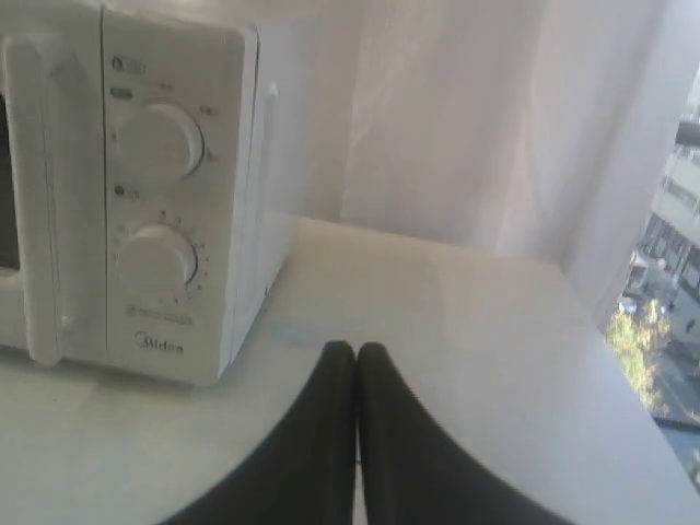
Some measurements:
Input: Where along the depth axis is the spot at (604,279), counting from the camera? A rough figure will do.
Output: 80 centimetres
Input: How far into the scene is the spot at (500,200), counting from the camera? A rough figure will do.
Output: 77 centimetres
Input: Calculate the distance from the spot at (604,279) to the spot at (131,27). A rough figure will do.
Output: 72 centimetres
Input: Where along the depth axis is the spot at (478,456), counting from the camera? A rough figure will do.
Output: 41 centimetres
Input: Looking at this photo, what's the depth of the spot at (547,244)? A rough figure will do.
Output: 80 centimetres
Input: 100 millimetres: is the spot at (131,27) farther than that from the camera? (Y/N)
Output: Y
